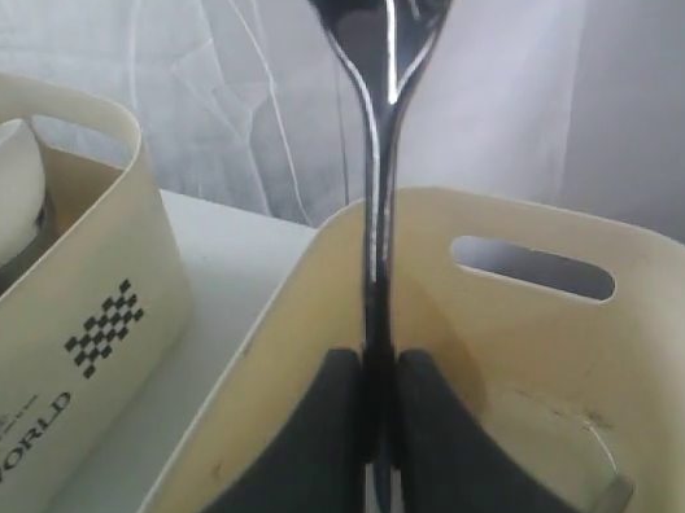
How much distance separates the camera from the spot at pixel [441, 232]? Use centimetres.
The spot at pixel [441, 232] sits about 30.5 cm away.
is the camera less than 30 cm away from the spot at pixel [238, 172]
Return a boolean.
false
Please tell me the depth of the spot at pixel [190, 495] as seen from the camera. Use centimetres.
23.5 cm.
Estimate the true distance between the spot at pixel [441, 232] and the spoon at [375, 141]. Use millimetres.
Estimated: 195 mm.
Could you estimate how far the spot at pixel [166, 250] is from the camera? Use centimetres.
Approximately 38.0 cm.
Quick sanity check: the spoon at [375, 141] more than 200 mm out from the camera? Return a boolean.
false
